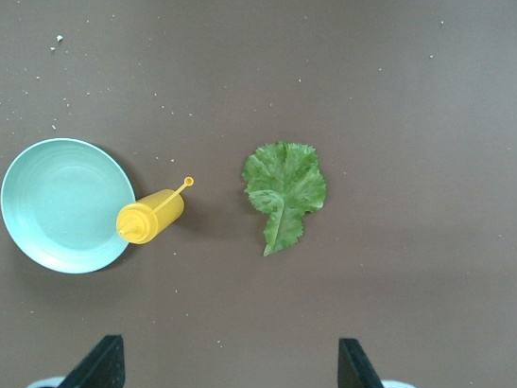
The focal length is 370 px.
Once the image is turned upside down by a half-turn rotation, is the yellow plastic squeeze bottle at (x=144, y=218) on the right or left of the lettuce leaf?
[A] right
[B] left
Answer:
A
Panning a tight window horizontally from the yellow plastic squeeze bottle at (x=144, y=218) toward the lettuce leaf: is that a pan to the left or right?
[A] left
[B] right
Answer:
B
